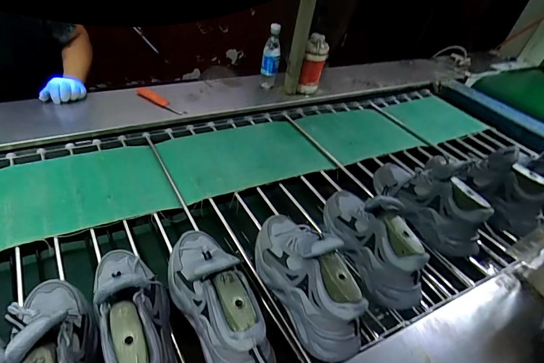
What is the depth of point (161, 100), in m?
1.06
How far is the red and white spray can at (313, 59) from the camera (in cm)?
118.8
